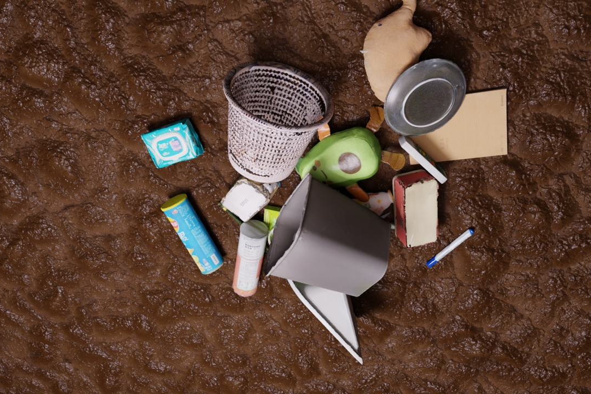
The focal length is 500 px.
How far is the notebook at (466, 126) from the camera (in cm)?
109.0
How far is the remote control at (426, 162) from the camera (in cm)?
109.8
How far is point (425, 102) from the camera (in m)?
1.00
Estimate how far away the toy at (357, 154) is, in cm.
112.2
